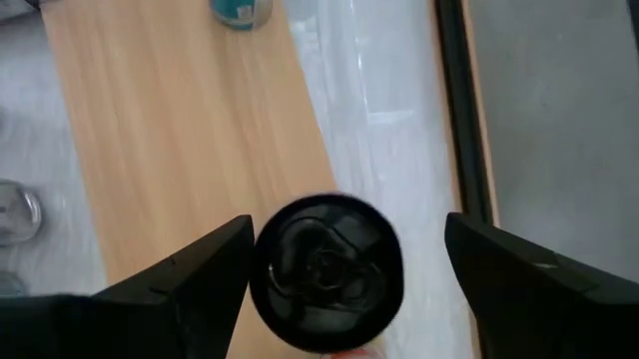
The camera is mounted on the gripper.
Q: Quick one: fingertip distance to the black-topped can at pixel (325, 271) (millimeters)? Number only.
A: 14
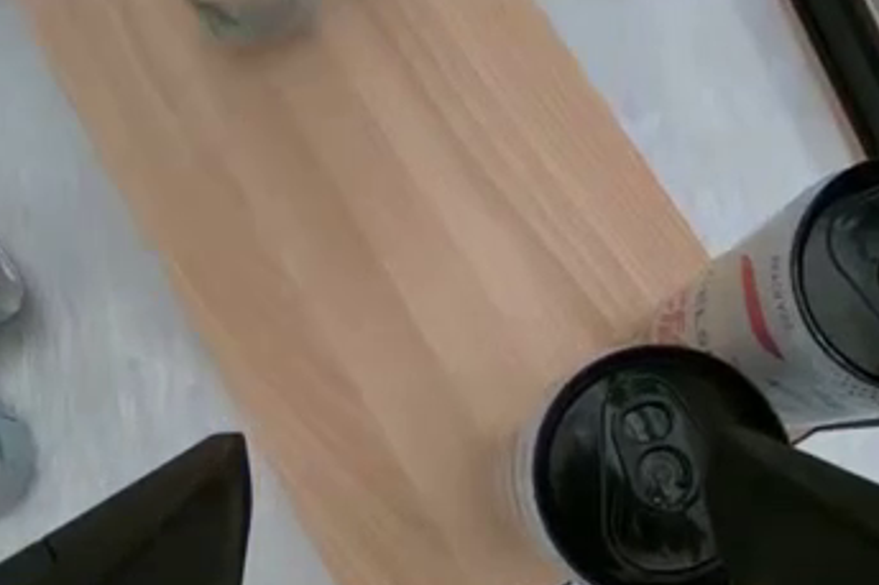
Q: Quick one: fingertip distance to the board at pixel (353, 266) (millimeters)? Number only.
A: 238
